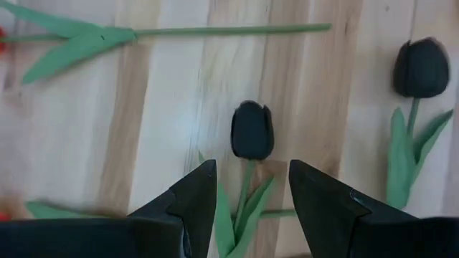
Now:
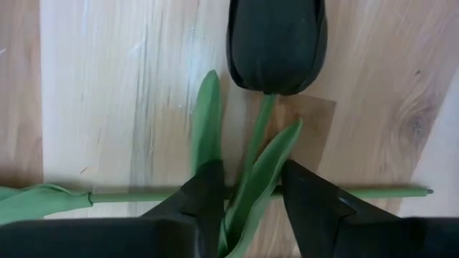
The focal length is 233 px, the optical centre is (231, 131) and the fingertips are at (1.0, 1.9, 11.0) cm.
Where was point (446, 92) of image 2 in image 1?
[341, 154]
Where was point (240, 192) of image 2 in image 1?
[239, 216]
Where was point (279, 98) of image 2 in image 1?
[258, 163]
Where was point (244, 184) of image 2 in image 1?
[241, 210]
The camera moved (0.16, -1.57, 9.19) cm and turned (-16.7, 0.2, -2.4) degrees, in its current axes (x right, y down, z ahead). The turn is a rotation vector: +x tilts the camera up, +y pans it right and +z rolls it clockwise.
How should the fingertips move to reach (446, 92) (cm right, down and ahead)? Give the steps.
Same point in image 1: (341, 154)
Lens distortion: small
Without the rotation = (341, 154) rotated by (16.7, -0.2, 2.4) degrees = (342, 90)
Parallax in x = 342 - 446 = -104 px
Pixels from centre = 342 - 231 = 111 px
Depth = (focal length * move right - pixels from centre * move ahead) / parallax = (233 * 0.16 - 111 * 9.19) / (-104) = (37.28 - 1020.09) / (-104) = -982.81 / (-104) = 9.5 cm
Right of the camera = (x - centre x) * depth / focal length = (446 - 231) * 9.5 / 233 = 8.8 cm
Down from the camera = (y - centre y) * depth / focal length = (92 - 131) * 9.5 / 233 = -1.6 cm
From the fingertips = (right, down, depth) - fingertips = (8.8, -1.6, 9.5) - (1.0, 1.9, 11.0) = (7.8, -3.5, -1.5) cm
Between the fingers? no
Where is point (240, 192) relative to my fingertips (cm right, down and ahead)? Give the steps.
Same point in image 1: (239, 216)
Lens distortion: small
Without the rotation = (239, 216) rotated by (16.7, -0.2, 2.4) degrees = (236, 145)
Parallax in y = 145 - 192 = -47 px
Pixels from centre = 145 - 131 = 14 px
Depth = (focal length * move down - pixels from centre * move ahead) / parallax = (233 * (-1.57) - 14 * 9.19) / (-47) = (-365.81 - 128.66) / (-47) = -494.47 / (-47) = 10.5 cm
Right of the camera = (x - centre x) * depth / focal length = (240 - 231) * 10.5 / 233 = 0.4 cm
Down from the camera = (y - centre y) * depth / focal length = (192 - 131) * 10.5 / 233 = 2.7 cm
From the fingertips = (right, down, depth) - fingertips = (0.4, 2.7, 10.5) - (1.0, 1.9, 11.0) = (-0.6, 0.8, -0.5) cm
Between the fingers? yes
